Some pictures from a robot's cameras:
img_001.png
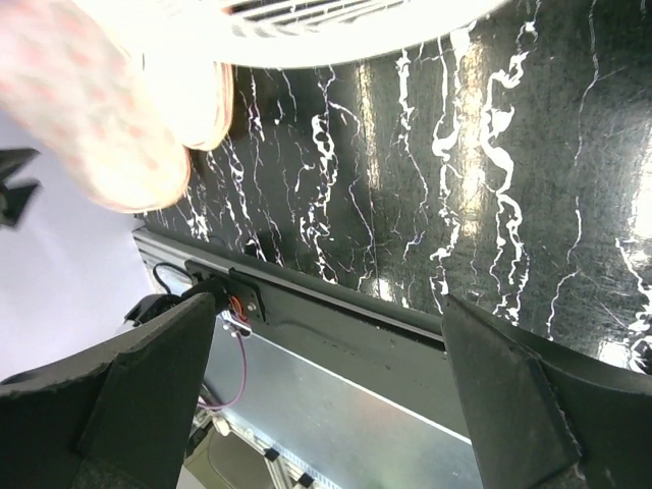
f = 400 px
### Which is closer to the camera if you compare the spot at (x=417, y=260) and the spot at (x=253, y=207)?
The spot at (x=417, y=260)

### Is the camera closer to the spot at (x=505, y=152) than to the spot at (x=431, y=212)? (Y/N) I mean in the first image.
Y

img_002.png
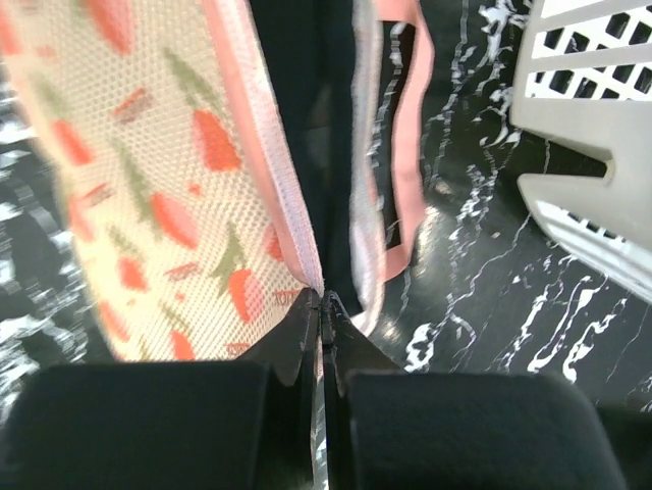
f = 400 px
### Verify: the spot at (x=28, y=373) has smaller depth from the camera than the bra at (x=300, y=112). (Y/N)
N

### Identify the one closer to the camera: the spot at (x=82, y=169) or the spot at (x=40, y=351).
The spot at (x=82, y=169)

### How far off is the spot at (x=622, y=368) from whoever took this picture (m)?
0.402 meters

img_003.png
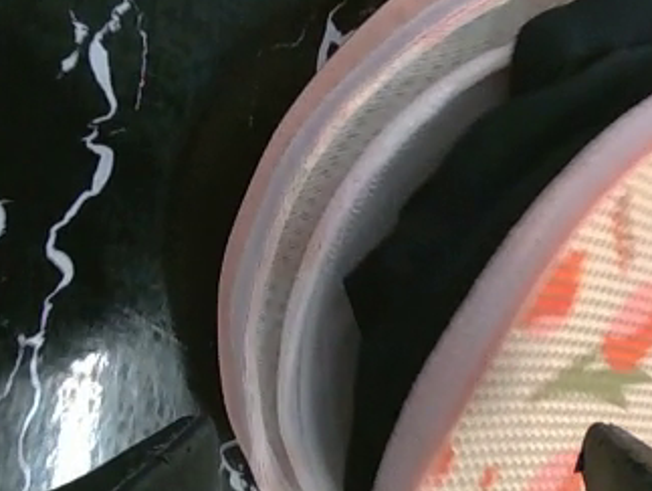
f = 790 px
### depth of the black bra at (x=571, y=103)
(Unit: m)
0.172 meters

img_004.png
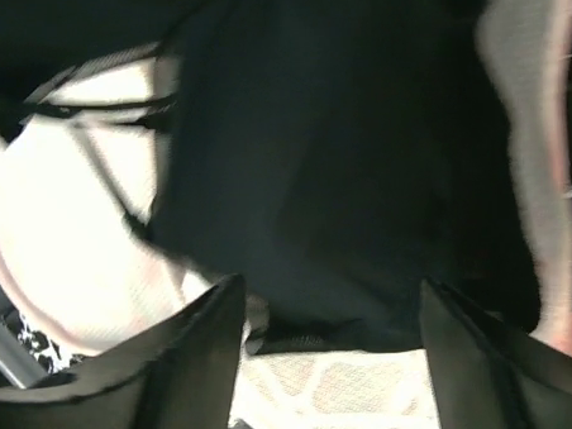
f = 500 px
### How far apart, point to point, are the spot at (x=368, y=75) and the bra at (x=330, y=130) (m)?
0.022 meters

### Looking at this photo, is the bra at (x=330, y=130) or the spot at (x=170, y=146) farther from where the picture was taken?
The spot at (x=170, y=146)

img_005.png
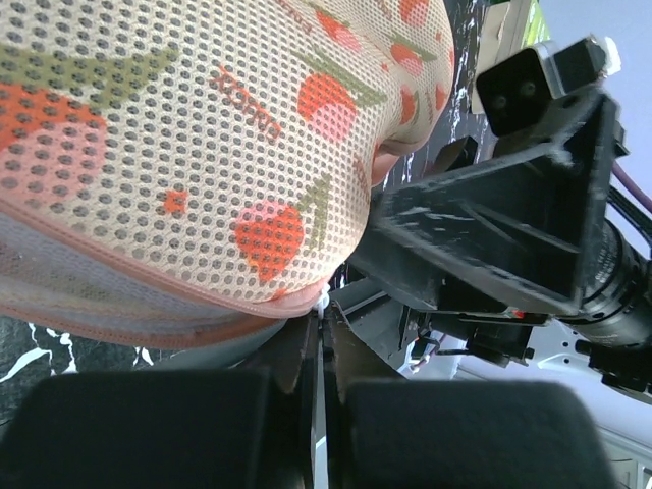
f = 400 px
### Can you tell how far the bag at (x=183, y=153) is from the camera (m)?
0.093 meters

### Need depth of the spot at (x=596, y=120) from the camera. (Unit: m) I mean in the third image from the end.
0.174 meters

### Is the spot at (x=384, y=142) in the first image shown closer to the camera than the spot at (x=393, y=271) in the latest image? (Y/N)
N

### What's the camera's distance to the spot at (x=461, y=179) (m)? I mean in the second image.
0.290 meters

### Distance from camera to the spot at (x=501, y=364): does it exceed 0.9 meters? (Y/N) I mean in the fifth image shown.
N

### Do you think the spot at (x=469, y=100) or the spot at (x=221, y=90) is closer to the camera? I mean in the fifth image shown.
The spot at (x=221, y=90)

